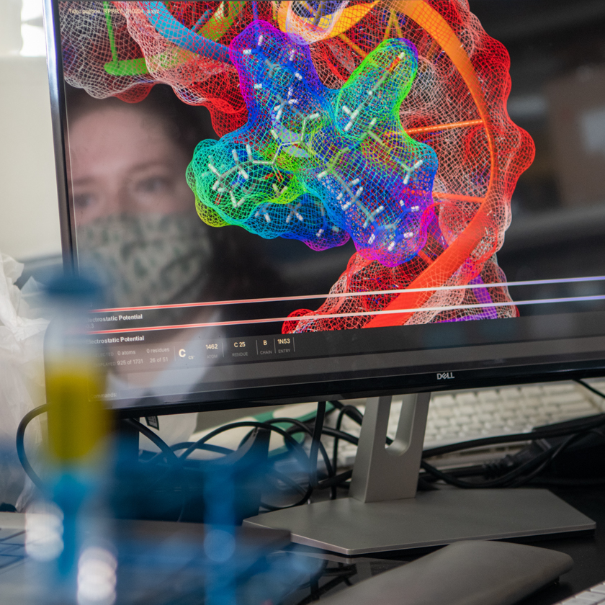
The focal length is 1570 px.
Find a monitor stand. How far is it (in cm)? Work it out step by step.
Position in the image: (410, 508)
Endpoints: (246, 520), (592, 520)
Size in pixels = 592 - 246 = 346 px
Real size ≈ 26.3 cm
Distance = focal length * real size / size in pixels = 1570 * 26.3 / 346 = 119.3 cm
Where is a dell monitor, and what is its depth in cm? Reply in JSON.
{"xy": [399, 180], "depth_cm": 117.6}
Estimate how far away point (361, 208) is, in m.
1.17
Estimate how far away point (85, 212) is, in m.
1.10
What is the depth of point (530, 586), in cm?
100.7
